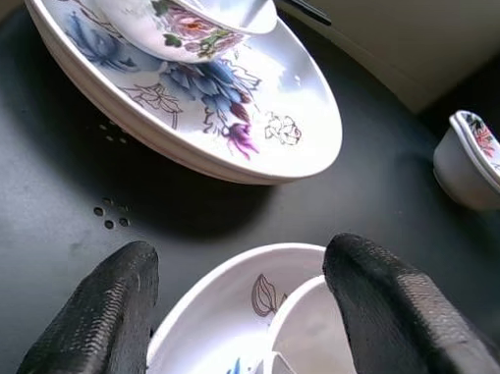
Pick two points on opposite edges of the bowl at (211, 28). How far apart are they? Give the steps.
Actual size ~ 9.0 cm
Edges: (116, 28), (273, 28)
Apparent size = 273 - 116 = 157 px
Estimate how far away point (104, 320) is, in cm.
6.5
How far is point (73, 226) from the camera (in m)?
0.160
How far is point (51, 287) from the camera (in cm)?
14.4
